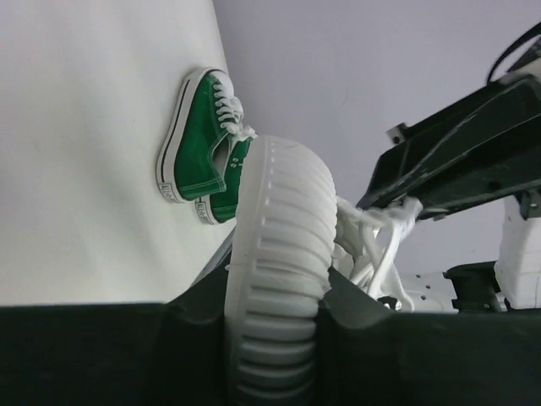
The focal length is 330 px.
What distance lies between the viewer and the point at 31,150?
24.1 centimetres

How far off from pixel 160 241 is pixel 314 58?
48.5cm

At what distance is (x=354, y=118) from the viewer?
0.69 m

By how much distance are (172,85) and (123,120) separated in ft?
0.41

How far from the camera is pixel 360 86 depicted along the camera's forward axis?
665 millimetres

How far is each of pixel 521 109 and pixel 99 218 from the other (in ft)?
1.07

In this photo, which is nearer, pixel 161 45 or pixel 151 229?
pixel 151 229

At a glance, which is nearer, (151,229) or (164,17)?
(151,229)

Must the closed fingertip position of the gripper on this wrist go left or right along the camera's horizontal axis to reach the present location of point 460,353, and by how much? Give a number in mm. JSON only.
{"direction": "right", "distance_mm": 16}

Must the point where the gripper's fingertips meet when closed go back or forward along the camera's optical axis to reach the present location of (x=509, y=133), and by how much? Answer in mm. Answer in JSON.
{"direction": "forward", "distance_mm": 44}

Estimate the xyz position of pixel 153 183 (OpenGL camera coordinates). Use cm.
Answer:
(-14.0, 2.3, -38.1)

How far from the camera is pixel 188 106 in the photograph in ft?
1.44

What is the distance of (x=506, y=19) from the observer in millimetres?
574

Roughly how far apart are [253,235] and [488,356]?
0.06m

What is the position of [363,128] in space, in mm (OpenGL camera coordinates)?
(188, 157, -695)

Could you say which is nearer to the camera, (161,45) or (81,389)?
(81,389)

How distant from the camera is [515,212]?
34.0 centimetres

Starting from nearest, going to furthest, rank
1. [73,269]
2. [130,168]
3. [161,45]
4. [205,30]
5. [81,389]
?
[81,389]
[73,269]
[130,168]
[161,45]
[205,30]

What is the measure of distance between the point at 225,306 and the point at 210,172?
0.32 meters

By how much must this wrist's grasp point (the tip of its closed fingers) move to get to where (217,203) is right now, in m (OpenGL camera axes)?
(-0.082, 0.019, -0.319)

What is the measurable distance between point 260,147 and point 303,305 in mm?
45

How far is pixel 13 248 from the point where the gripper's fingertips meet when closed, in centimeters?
19.3

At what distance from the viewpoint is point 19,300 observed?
0.22 metres

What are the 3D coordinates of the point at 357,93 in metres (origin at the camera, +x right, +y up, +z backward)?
(0.170, 0.224, -0.671)

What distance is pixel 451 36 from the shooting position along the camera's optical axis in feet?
1.97

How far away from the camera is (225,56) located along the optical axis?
67.8 cm

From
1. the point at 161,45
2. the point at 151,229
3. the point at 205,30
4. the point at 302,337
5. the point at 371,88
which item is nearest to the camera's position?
the point at 302,337
